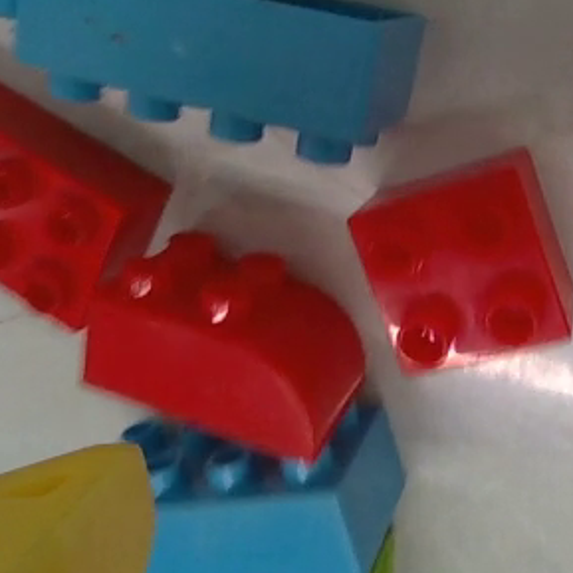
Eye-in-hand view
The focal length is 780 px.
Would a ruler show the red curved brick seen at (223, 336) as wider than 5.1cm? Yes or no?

no

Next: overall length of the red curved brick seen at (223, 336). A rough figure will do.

5cm

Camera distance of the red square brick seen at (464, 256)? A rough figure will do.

13cm

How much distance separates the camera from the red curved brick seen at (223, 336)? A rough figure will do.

14cm

